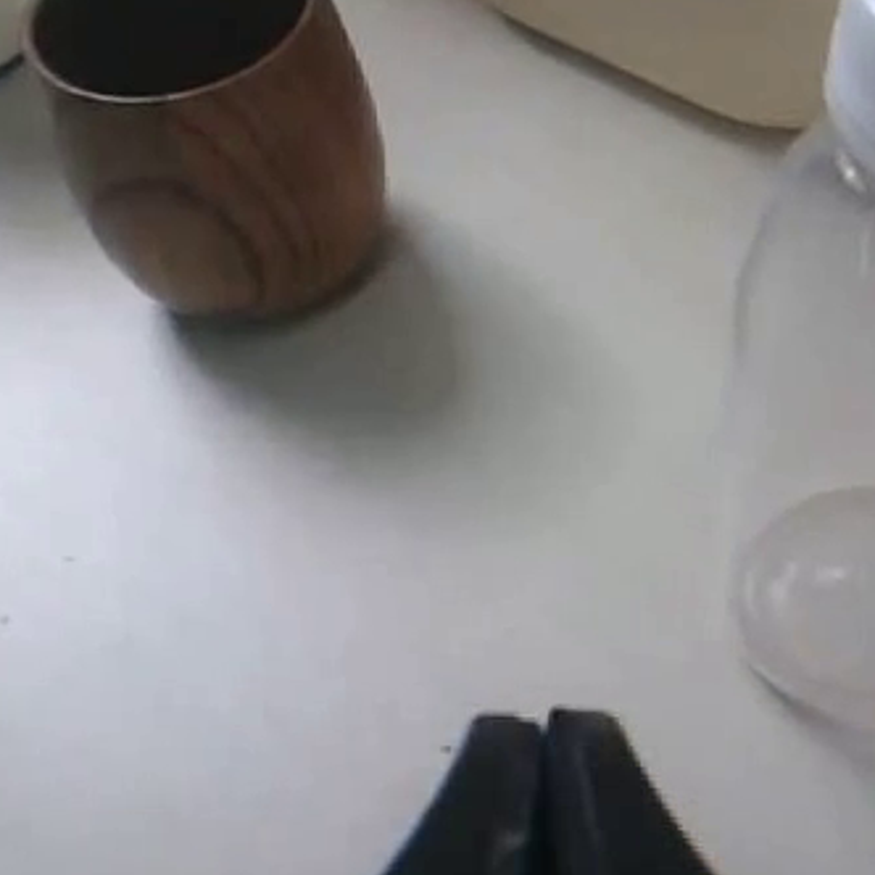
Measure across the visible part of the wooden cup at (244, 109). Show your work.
True size: about 6.9 cm
Opposite edges: (64, 169), (359, 71)
Apparent size = sqrt((359 - 64)^2 + (169 - 71)^2) = 311 px
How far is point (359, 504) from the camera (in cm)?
30.0
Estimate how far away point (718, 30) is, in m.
0.335
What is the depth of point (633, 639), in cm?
27.4
